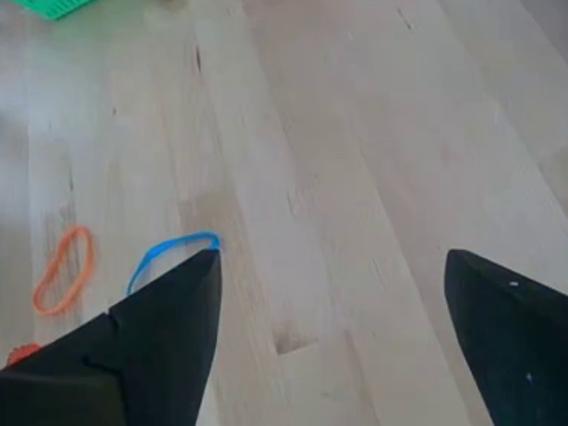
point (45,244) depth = 409 mm
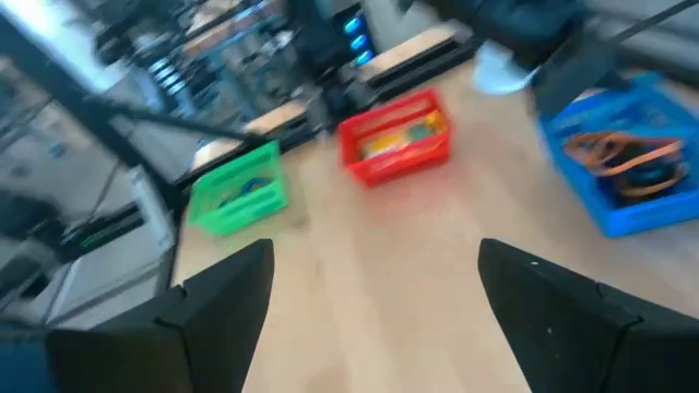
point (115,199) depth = 2803 mm
